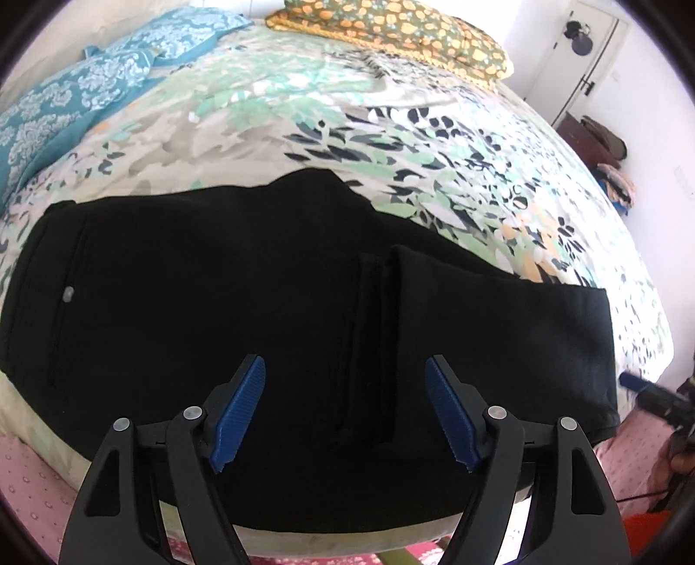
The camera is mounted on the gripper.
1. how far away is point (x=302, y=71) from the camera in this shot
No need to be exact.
16 in
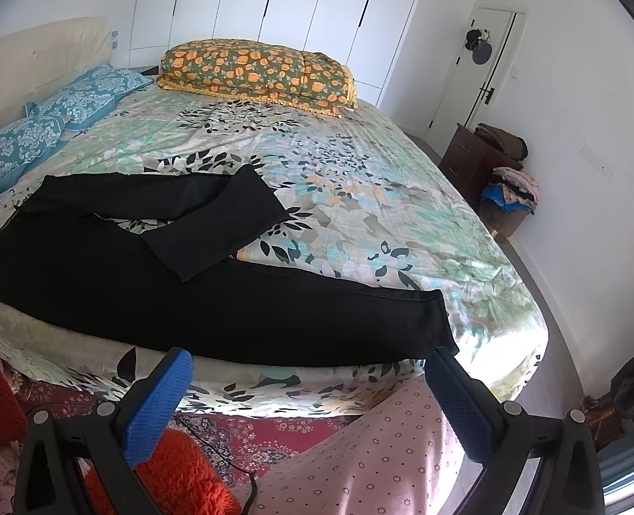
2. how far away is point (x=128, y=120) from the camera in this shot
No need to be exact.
25 in
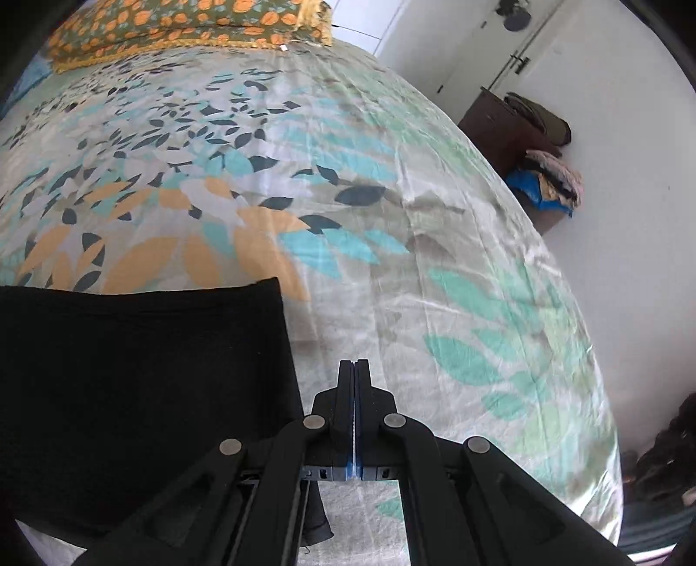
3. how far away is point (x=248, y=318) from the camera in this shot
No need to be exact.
5 in
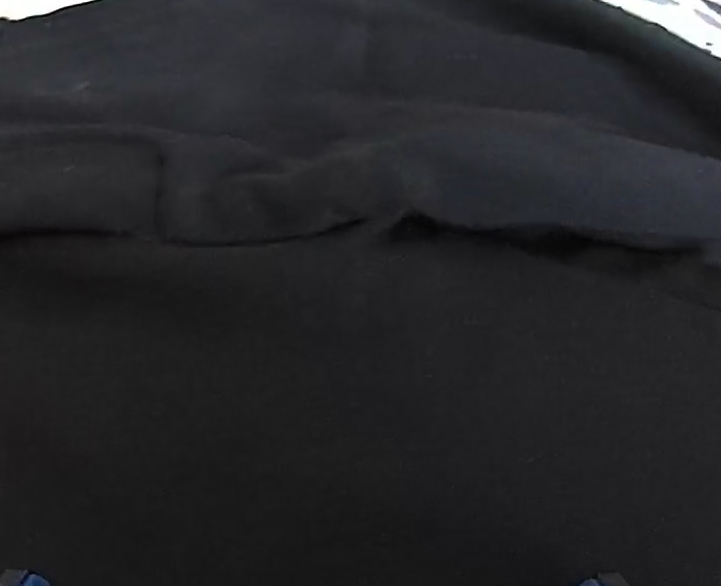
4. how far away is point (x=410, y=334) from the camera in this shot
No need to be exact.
5 in
